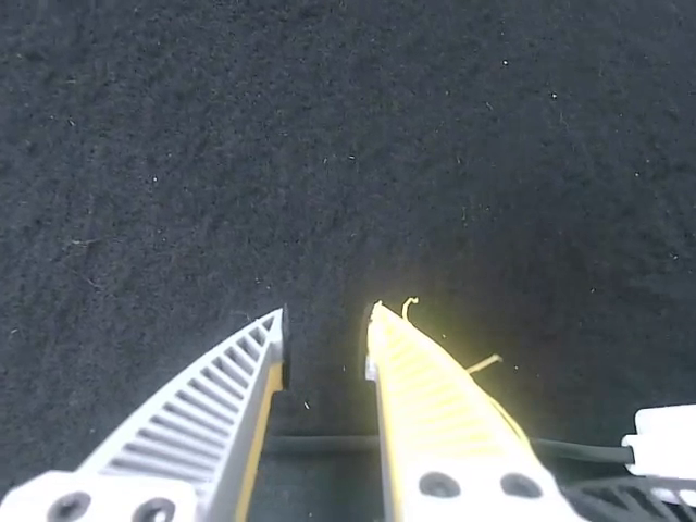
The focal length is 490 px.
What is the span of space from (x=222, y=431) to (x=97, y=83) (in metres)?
0.159

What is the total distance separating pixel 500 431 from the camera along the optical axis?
81mm

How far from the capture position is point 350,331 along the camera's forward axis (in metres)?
0.167

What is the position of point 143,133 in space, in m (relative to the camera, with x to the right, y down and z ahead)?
(-0.072, -0.045, 0.186)

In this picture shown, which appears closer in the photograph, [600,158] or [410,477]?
[410,477]

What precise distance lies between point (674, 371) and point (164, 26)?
233 millimetres

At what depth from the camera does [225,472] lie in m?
0.081

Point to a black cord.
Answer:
(315, 443)

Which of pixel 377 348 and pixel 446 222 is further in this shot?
pixel 446 222

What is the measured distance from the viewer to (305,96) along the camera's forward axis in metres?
0.198

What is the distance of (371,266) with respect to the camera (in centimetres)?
17.6

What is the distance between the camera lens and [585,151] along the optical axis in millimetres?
200

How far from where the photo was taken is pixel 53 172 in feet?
0.581

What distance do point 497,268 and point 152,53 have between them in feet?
0.518

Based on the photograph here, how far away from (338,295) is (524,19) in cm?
15.5

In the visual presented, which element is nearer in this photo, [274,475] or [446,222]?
[274,475]

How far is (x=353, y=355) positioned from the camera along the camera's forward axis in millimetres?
164

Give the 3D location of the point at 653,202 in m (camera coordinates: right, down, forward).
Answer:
(0.124, -0.020, 0.194)
